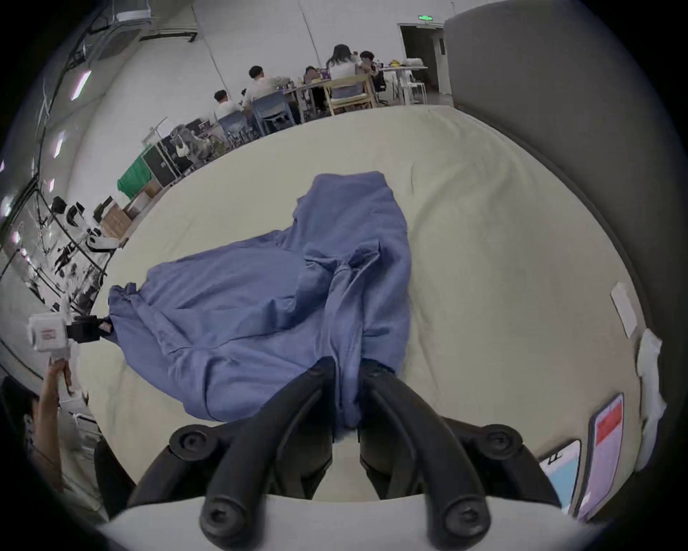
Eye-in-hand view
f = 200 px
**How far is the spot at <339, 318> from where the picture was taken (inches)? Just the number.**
5.4

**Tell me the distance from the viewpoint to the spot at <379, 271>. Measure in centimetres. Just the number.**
16.8

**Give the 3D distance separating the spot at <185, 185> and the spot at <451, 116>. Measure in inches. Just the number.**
55.4

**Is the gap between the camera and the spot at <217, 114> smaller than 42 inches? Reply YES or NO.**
NO.

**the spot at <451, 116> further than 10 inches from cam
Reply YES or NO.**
YES.

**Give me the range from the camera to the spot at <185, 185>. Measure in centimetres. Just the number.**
89.4

